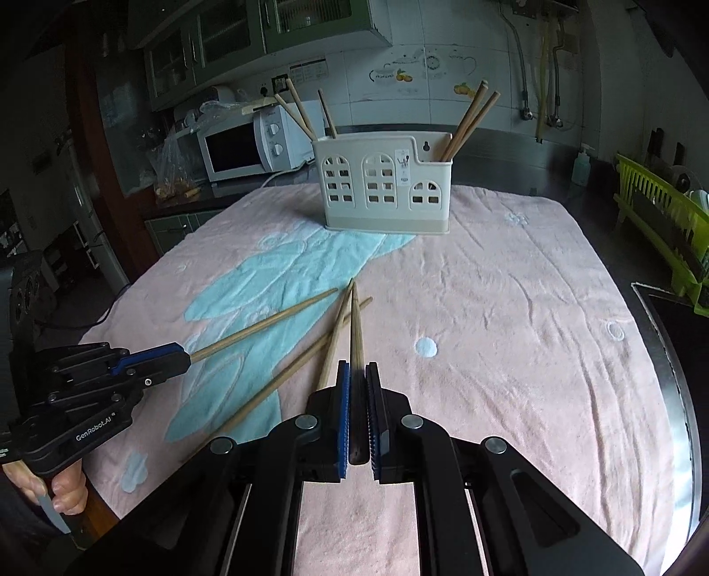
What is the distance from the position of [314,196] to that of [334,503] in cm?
56.0

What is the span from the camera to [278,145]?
30.76 inches

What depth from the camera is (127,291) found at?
1.235 feet

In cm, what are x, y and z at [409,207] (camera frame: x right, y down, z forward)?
(7.8, -13.2, 36.2)

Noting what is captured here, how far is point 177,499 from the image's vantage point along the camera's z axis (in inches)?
1.62

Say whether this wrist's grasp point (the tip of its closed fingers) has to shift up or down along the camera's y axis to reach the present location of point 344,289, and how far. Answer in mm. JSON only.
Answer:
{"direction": "up", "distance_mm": 50}

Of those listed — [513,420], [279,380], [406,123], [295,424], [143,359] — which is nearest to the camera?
[295,424]

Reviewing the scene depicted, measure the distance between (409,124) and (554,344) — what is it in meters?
1.039

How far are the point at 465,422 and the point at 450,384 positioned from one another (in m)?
0.034

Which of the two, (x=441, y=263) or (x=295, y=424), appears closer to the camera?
(x=295, y=424)

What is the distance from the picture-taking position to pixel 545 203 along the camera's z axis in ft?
1.491

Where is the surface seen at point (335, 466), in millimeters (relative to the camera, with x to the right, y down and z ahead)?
(-5, 43, 61)

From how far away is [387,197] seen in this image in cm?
36.1

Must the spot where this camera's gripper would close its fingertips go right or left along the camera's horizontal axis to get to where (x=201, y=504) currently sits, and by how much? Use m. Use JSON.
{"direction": "left", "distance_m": 0.036}

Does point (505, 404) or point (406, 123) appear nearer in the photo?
point (505, 404)

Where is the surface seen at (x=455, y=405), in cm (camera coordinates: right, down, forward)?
(7.7, 7.8, 18.5)

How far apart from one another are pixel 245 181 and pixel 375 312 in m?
0.859

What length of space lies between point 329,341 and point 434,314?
105mm

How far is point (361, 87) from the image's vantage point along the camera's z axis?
2.841 feet

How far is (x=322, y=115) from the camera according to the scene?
927 millimetres

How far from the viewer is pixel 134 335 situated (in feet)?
0.927

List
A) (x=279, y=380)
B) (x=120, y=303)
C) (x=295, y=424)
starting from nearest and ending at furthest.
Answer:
(x=295, y=424) → (x=279, y=380) → (x=120, y=303)

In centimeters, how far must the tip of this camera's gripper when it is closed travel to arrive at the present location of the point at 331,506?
9.8

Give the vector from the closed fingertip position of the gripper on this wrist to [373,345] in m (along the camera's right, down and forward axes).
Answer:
(0.017, 0.003, 0.111)

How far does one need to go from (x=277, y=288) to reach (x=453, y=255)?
225mm

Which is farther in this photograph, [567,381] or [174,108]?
[174,108]

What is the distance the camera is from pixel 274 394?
0.695ft
